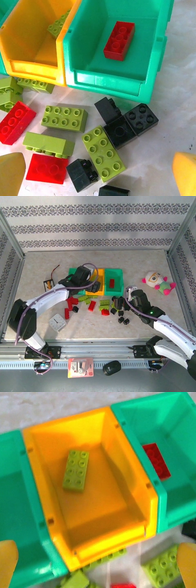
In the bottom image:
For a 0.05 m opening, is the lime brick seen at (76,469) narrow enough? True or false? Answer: True
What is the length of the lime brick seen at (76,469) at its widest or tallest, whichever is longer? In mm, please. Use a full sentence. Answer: Along its longest axis, the lime brick seen at (76,469) measures 65 mm.
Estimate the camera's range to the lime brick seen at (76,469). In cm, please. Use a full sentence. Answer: The lime brick seen at (76,469) appears at a camera distance of 24.5 cm.
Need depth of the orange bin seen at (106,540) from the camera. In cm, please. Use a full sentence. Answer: The camera sees the orange bin seen at (106,540) at a depth of 19.3 cm.
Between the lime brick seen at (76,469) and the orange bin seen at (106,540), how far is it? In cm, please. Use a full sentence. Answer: distance from the orange bin seen at (106,540) to the lime brick seen at (76,469) is roughly 11.4 cm
